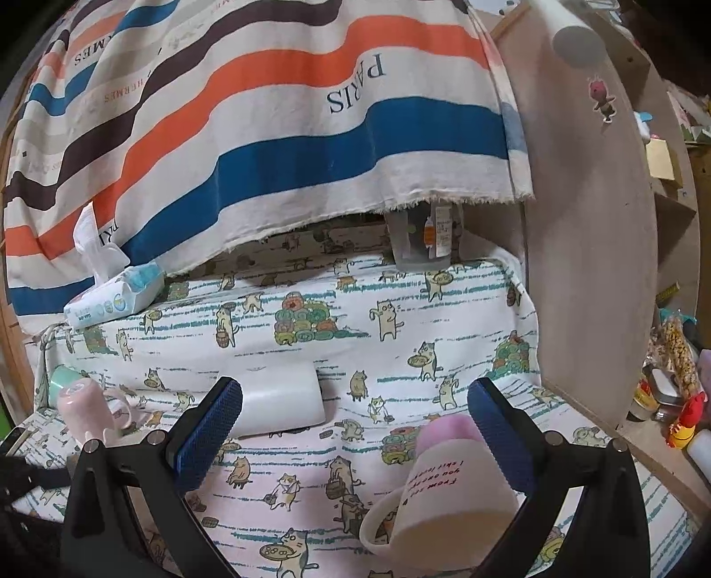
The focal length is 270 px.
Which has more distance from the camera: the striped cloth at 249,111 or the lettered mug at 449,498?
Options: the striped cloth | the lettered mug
the striped cloth
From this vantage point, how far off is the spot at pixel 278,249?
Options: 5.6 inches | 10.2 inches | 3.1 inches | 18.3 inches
18.3 inches
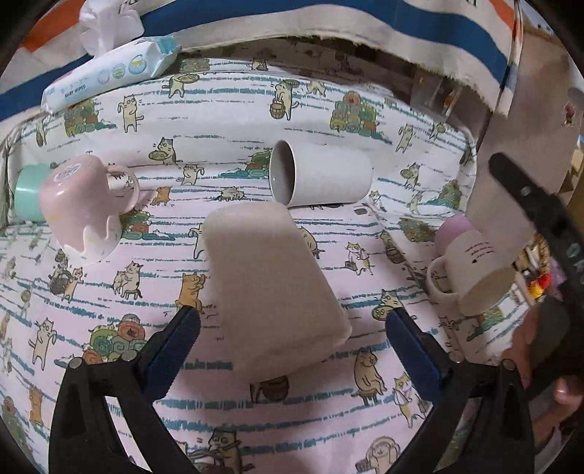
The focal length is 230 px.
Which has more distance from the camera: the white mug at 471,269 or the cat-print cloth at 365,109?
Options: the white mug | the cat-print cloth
the cat-print cloth
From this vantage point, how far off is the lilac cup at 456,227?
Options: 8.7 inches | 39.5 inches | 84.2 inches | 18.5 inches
8.7 inches
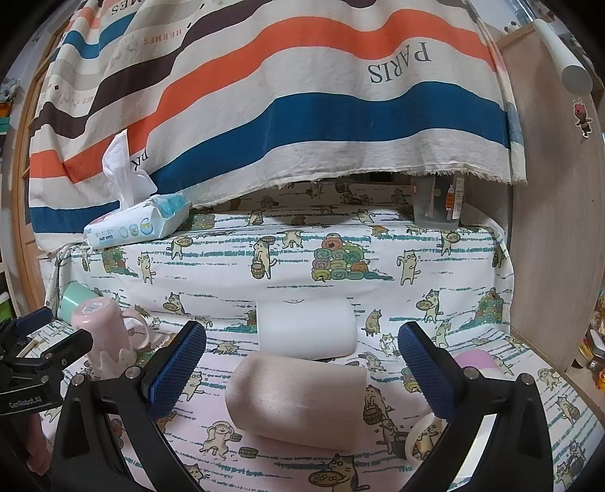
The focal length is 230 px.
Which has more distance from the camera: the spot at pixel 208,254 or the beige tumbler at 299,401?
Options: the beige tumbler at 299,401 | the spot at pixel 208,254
the spot at pixel 208,254
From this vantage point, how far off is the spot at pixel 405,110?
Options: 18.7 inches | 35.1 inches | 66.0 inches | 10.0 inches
10.0 inches
